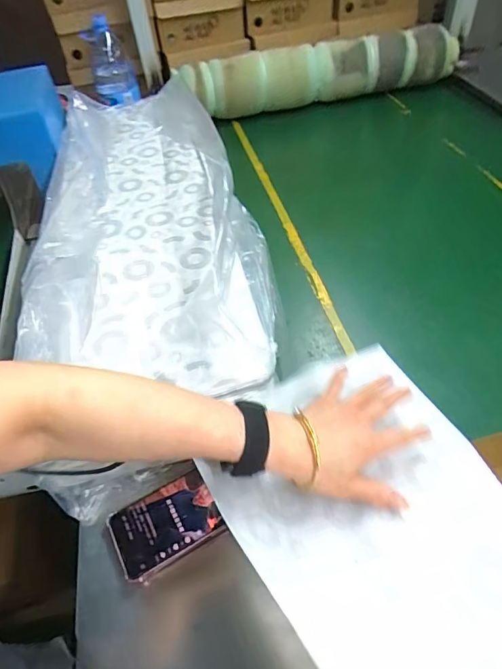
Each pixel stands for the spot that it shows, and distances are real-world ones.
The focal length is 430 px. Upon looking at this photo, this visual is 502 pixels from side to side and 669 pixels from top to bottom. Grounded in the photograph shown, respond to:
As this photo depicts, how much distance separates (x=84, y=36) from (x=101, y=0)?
0.158 meters

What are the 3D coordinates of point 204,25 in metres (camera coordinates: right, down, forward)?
(-0.144, -0.955, 1.340)

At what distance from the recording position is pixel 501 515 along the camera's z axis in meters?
0.382

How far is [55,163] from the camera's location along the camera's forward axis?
919 mm

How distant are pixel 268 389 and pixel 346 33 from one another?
141.3 centimetres

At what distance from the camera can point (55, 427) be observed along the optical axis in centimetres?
27.4

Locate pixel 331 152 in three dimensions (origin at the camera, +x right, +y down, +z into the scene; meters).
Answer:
(0.250, -0.565, 1.346)

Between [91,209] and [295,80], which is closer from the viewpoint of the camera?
[91,209]

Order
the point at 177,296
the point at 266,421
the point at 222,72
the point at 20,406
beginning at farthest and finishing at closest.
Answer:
the point at 222,72, the point at 177,296, the point at 266,421, the point at 20,406

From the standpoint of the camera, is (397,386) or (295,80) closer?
(397,386)

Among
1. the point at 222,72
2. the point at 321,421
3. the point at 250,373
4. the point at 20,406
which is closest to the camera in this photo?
the point at 20,406

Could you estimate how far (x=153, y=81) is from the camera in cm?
137.2

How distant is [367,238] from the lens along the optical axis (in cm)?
137.9

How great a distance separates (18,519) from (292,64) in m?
1.275

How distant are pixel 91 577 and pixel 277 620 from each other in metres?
0.249

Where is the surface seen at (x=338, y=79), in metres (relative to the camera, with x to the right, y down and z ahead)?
(0.254, -0.735, 1.252)

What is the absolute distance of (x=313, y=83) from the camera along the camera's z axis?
4.134ft

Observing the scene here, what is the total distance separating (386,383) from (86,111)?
3.132ft

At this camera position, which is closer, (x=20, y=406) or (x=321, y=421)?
(x=20, y=406)

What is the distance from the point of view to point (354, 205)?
1.373 m

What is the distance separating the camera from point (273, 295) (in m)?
0.640

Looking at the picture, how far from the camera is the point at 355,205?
1.374m

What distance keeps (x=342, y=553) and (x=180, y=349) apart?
0.286m
